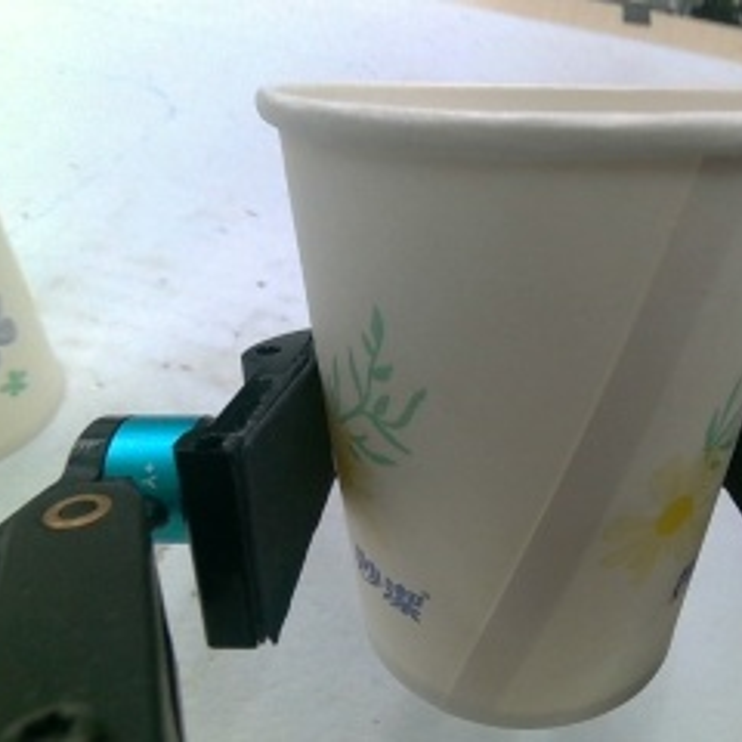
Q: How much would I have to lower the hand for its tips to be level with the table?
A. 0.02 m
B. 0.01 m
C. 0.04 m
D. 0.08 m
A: D
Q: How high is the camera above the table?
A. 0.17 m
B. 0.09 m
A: A
